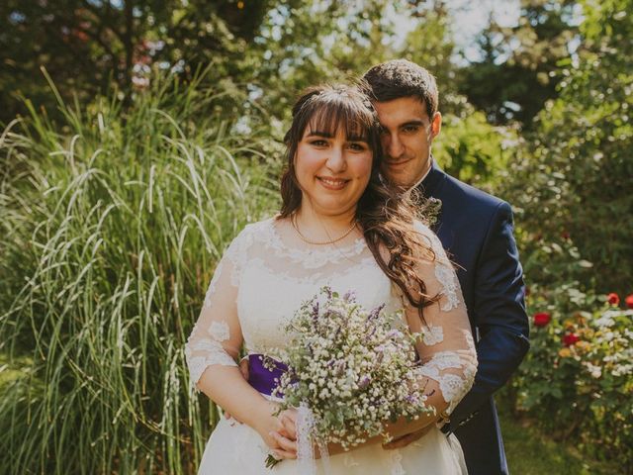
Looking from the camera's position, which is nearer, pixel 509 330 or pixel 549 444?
pixel 509 330

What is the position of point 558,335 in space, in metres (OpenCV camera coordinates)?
(1.67, 0.68, 4.62)

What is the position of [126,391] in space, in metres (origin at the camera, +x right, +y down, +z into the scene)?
(-0.90, 0.73, 3.16)

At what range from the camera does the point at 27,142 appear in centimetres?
483

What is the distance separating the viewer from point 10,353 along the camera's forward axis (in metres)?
3.56

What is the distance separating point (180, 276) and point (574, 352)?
8.38 ft

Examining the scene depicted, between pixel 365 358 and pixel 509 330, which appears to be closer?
pixel 365 358

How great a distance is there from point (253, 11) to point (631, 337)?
23.4ft

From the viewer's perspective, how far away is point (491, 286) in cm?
236

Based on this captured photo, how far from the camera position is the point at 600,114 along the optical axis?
6172 mm

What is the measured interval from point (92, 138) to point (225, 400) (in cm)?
319

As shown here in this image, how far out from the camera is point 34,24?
9203 mm

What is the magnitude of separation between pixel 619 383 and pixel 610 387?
4.5 inches

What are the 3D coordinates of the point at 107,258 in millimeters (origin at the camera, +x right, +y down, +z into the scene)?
(-1150, 117, 3676)

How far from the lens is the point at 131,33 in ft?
31.2

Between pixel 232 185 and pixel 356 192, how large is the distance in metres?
1.98

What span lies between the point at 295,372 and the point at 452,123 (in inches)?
265

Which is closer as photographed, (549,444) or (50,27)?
(549,444)

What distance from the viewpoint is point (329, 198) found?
223 centimetres

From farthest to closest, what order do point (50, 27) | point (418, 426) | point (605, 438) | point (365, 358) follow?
1. point (50, 27)
2. point (605, 438)
3. point (418, 426)
4. point (365, 358)

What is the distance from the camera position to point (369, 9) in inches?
355

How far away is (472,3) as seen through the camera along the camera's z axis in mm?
12141

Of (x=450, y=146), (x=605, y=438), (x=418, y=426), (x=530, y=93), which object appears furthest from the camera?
(x=530, y=93)
